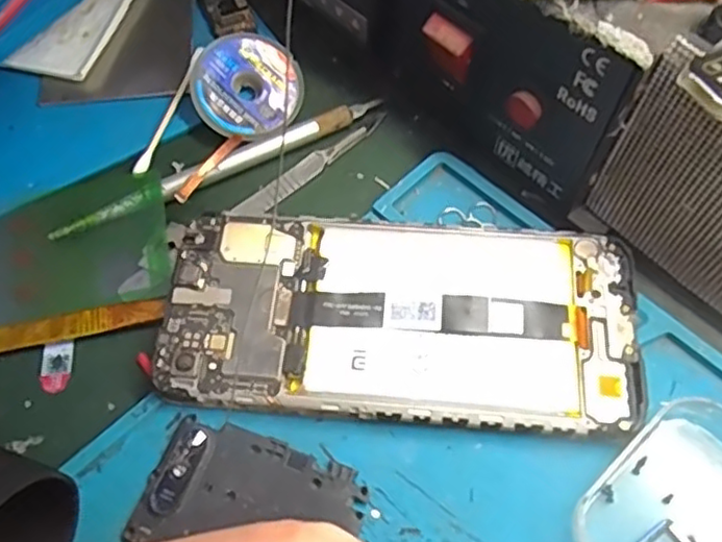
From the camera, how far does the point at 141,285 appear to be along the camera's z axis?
0.26m

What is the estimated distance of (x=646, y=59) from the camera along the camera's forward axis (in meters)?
0.19

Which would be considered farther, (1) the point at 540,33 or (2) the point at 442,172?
(2) the point at 442,172

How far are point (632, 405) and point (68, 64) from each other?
0.876 feet

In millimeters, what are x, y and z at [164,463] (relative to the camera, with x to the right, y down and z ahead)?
(-63, 62, 218)

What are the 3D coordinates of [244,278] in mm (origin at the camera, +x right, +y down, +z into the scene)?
(-42, 3, 244)

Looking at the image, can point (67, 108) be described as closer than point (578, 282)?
No

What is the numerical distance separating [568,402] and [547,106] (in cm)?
9.7

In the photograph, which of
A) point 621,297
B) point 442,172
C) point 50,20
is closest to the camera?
point 621,297

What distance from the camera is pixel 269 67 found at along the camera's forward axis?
0.29m

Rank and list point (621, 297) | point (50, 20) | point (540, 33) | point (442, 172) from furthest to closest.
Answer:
1. point (50, 20)
2. point (442, 172)
3. point (621, 297)
4. point (540, 33)

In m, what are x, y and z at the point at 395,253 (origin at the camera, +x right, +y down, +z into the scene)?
(0.012, -0.006, 0.246)

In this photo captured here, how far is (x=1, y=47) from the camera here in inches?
11.57

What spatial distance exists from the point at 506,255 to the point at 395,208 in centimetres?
4.9

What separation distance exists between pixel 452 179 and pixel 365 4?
0.246 feet

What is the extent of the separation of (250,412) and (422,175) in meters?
0.11

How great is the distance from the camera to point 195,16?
32.0 centimetres

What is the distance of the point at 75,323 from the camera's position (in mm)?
246

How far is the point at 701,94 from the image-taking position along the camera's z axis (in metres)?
0.17

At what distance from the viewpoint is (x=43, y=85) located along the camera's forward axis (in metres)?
0.30

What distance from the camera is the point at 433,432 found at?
0.23 m

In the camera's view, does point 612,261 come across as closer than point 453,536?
No

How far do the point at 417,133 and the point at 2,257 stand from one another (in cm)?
17.3
